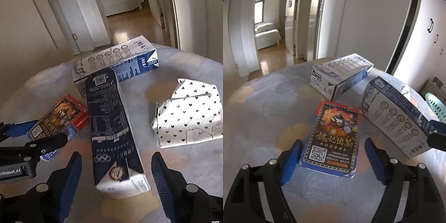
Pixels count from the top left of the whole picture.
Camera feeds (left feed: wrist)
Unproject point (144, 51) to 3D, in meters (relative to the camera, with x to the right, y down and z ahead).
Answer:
(0.047, -0.088, 0.227)

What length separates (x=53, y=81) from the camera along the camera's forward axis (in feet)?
1.059

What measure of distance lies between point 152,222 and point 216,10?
2.892ft

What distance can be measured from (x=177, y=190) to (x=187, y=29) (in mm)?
975

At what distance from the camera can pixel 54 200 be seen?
68 millimetres

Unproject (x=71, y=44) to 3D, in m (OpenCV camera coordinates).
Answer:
(-0.584, -0.963, 2.175)

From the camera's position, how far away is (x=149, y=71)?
0.251m

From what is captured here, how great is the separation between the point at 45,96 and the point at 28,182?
168 mm

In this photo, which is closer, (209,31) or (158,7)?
(209,31)

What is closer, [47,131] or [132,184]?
[132,184]

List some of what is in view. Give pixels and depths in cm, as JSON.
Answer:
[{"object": "dark blue milk carton", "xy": [111, 130], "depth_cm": 13.7}]

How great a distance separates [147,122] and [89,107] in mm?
74

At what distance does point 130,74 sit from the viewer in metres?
0.249

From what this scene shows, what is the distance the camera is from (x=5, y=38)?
0.607m

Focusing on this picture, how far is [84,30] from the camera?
2.051 m

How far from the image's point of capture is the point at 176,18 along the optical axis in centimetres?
76.0

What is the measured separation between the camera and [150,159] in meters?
0.164

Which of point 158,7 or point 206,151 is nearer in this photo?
point 206,151
